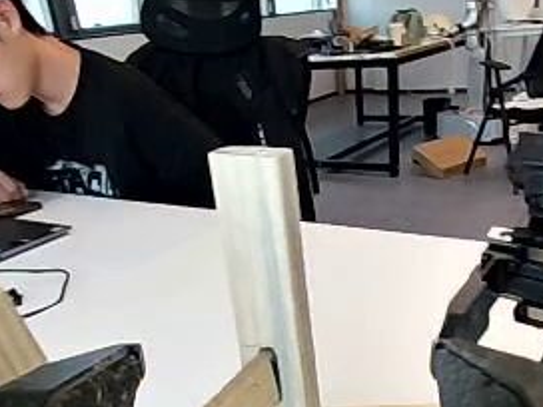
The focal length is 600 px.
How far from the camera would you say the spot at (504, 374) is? 0.075 metres from the camera.
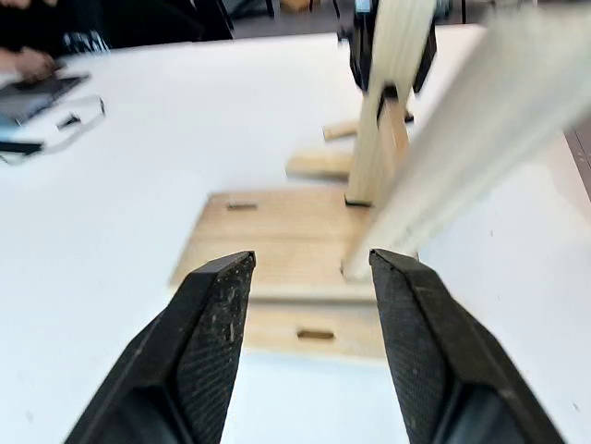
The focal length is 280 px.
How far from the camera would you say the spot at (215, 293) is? 0.069 metres from the camera.
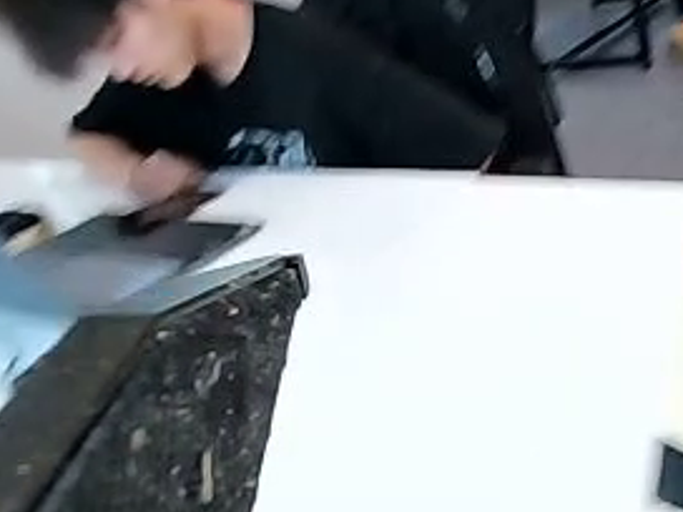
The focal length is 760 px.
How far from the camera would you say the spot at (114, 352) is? 0.073 metres from the camera.
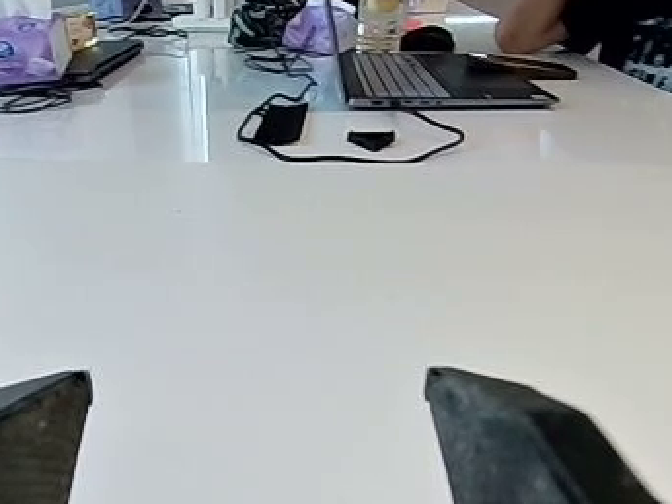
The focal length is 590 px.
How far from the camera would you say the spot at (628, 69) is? 0.903 metres from the camera.
